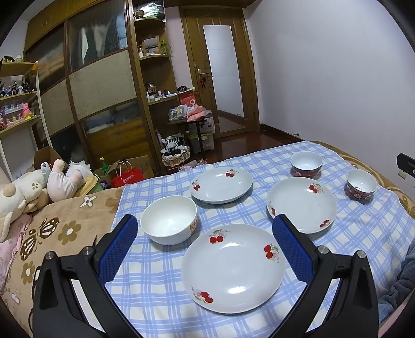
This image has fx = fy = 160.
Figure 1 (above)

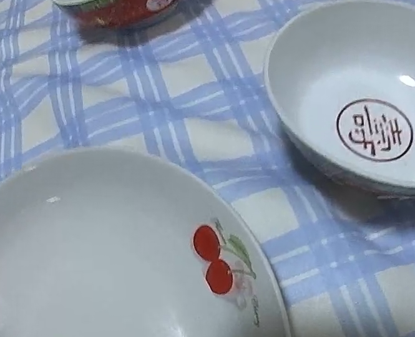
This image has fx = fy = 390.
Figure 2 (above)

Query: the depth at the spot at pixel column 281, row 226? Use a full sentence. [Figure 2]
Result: The spot at pixel column 281, row 226 is at a depth of 159 millimeters.
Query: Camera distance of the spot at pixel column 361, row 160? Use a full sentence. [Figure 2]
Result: From where the picture was taken, the spot at pixel column 361, row 160 is about 177 millimeters away.
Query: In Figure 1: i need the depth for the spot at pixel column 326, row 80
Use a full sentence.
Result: The spot at pixel column 326, row 80 is at a depth of 971 millimeters.
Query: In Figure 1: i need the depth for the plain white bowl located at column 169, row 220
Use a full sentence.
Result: The distance between the camera and the plain white bowl located at column 169, row 220 comes out to 387 millimeters.
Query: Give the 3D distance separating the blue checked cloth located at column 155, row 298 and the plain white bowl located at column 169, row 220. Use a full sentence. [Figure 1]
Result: distance from the blue checked cloth located at column 155, row 298 to the plain white bowl located at column 169, row 220 is roughly 206 millimeters
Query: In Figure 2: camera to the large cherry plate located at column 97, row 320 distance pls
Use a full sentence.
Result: The large cherry plate located at column 97, row 320 lies at roughly 158 millimeters from the camera.
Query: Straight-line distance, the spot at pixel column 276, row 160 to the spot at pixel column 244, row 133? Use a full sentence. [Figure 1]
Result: The distance from the spot at pixel column 276, row 160 to the spot at pixel column 244, row 133 is 1867 millimeters.
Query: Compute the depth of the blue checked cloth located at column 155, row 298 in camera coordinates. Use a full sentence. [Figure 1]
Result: From where the picture was taken, the blue checked cloth located at column 155, row 298 is about 211 millimeters away.
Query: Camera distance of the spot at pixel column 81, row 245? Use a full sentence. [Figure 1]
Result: From the lens, the spot at pixel column 81, row 245 is about 329 millimeters away.
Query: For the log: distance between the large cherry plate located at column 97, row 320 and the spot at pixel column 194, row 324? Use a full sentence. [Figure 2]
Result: The 3D distance between the large cherry plate located at column 97, row 320 and the spot at pixel column 194, row 324 comes to 47 millimeters.
